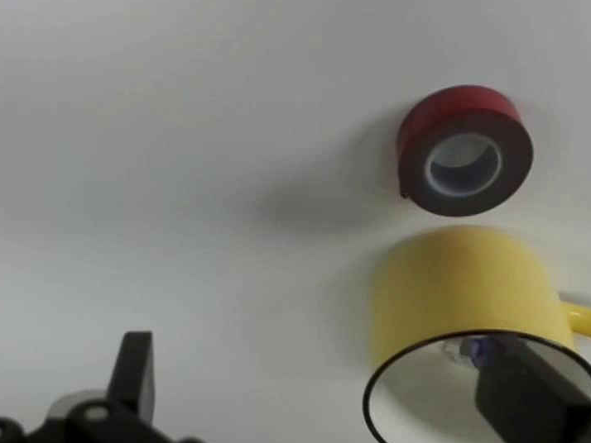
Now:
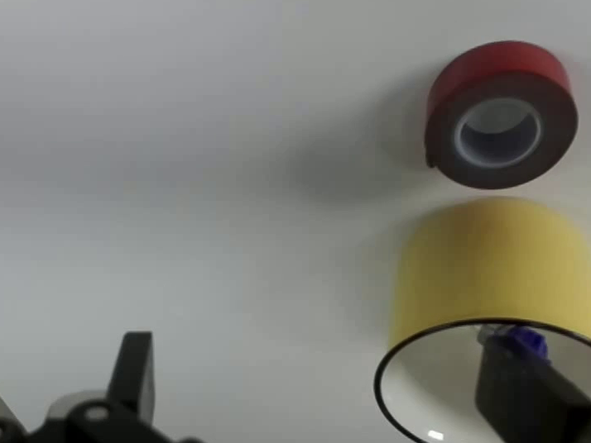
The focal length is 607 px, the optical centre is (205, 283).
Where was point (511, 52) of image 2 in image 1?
[472, 94]
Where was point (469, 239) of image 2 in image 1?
[442, 263]
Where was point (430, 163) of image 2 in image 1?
[403, 193]
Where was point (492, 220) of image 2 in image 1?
[461, 244]
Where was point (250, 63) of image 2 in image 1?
[233, 105]
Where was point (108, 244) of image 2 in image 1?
[87, 284]
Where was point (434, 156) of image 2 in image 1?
[406, 187]
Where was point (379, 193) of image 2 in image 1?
[354, 225]
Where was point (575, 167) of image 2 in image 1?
[529, 196]
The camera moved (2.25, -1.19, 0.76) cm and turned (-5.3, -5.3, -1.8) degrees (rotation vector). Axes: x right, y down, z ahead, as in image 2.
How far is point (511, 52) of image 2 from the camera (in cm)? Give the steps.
In image 1: (472, 94)
Lens distortion: small
With the camera's turn undone = (472, 94) rotated by (5.3, 5.3, 1.8) degrees = (560, 30)
Disparity in x = 560 − 511 = 49 px
Pixels from centre = 560 − 205 = 355 px
Depth = (focal length × move right − pixels from centre × move ahead) ÷ disparity = (607 × 2.25 − 355 × 0.76) ÷ 49 = (1365.75 − 269.8) ÷ 49 = 1095.95 ÷ 49 = 22.4 cm
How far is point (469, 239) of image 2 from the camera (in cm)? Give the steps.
In image 1: (442, 263)
Lens distortion: small
With the camera's turn undone = (442, 263) rotated by (5.3, 5.3, 1.8) degrees = (513, 213)
Disparity in x = 513 − 469 = 44 px
Pixels from centre = 513 − 205 = 308 px
Depth = (focal length × move right − pixels from centre × move ahead) ÷ disparity = (607 × 2.25 − 308 × 0.76) ÷ 44 = (1365.75 − 234.08) ÷ 44 = 1131.67 ÷ 44 = 25.7 cm
